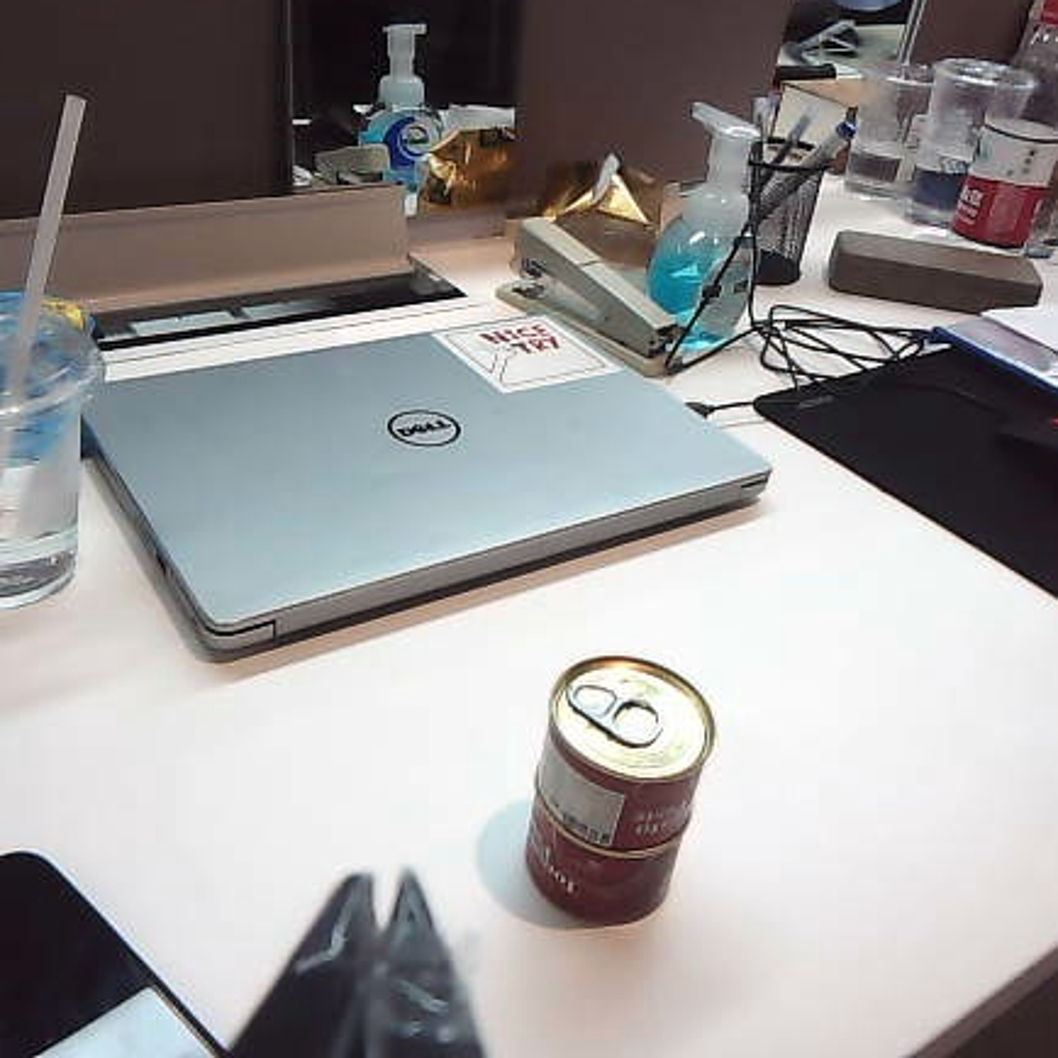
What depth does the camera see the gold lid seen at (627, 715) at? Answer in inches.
approximately 14.3 inches

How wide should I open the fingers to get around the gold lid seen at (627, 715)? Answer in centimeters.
approximately 5.3 centimeters

